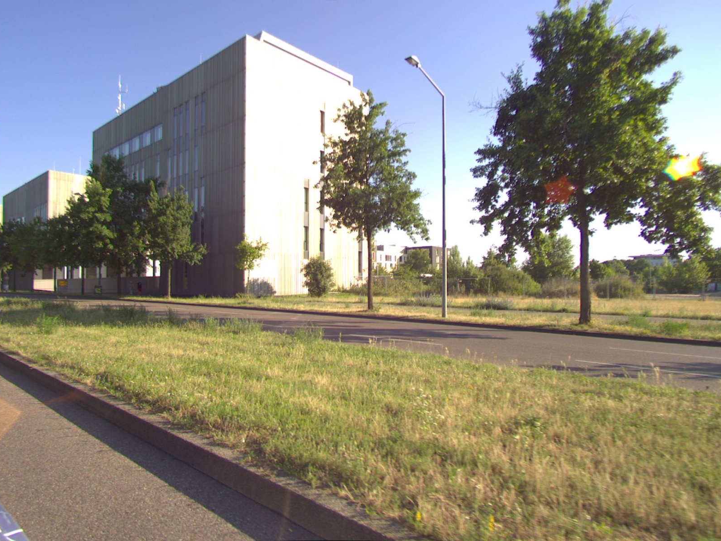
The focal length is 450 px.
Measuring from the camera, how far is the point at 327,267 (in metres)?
40.8

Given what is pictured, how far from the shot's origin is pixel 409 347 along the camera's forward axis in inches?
436

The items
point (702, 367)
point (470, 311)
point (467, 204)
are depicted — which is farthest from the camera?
point (470, 311)

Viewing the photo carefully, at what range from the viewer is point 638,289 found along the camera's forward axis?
50.0 m

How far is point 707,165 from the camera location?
13.2 meters

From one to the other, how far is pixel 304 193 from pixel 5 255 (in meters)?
54.4

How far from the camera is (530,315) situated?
23.0 m

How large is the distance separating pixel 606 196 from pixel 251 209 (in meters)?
31.5

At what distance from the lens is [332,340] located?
12.1 metres

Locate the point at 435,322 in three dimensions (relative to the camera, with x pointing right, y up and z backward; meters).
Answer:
(3.01, -2.04, -18.32)

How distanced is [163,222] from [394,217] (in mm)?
21175

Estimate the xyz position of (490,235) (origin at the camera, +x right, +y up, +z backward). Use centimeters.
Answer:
(546, 146, -1943)

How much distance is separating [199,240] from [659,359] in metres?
41.8

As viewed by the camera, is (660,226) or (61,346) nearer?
(61,346)

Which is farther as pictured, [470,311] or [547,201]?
[470,311]

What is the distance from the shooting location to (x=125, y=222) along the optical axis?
129ft

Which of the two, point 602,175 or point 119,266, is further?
point 119,266

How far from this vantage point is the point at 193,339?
908 centimetres

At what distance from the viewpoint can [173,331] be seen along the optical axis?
11043 millimetres

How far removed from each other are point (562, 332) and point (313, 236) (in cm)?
3424

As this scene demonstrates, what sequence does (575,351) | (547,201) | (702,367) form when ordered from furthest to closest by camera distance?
(547,201) → (575,351) → (702,367)

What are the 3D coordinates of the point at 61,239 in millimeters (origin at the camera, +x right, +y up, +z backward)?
(-31529, 3187, -45665)

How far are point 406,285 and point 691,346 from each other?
141 feet
